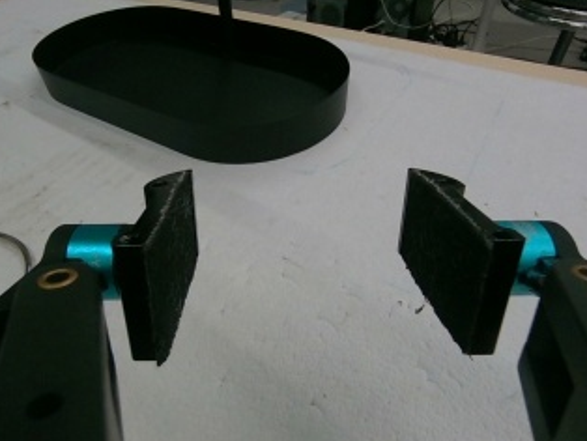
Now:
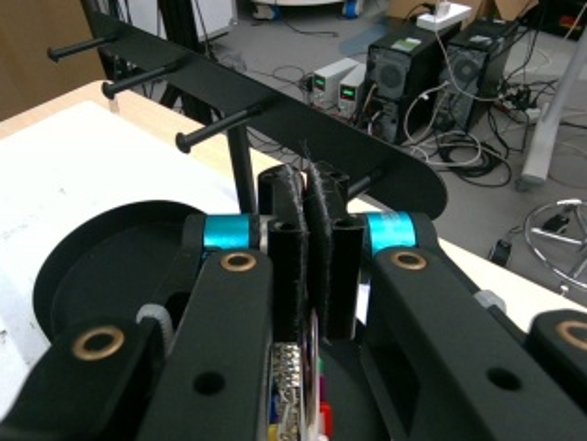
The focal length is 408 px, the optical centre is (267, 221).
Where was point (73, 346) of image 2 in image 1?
on the gripper
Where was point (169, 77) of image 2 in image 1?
out of view
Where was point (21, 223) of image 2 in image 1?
[4, 50]
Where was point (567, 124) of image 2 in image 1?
hidden
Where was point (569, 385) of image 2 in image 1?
on the gripper
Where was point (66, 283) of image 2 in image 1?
[58, 71]
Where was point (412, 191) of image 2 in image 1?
moved
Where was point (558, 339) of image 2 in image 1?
on the gripper
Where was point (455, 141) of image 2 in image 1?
hidden
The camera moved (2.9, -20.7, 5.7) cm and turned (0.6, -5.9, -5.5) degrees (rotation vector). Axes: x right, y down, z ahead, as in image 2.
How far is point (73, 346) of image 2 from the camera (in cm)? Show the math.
Match in image 1: it moves with the camera, so can't triangulate
Depth ≈ 5.7 cm
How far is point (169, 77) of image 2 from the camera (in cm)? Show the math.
Match in image 1: out of view, so can't triangulate
Depth ≈ 22.5 cm
